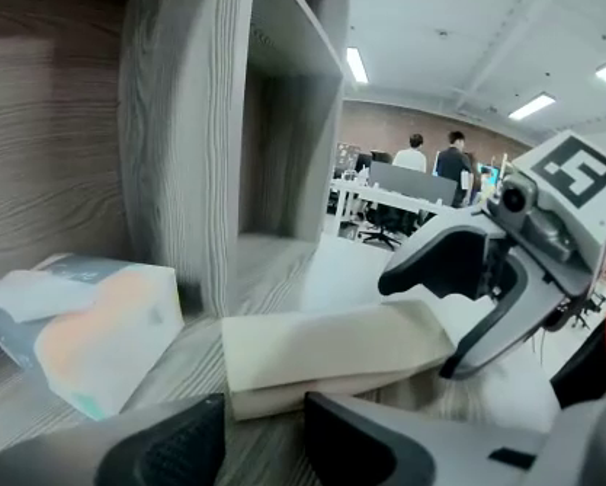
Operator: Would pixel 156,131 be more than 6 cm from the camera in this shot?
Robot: yes
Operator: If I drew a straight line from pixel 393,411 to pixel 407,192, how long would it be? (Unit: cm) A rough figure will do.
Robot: about 220 cm
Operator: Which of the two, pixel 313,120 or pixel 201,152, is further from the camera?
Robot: pixel 313,120
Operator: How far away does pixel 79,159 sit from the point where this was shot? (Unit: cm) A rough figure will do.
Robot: about 12 cm
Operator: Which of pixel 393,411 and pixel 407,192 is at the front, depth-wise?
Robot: pixel 393,411
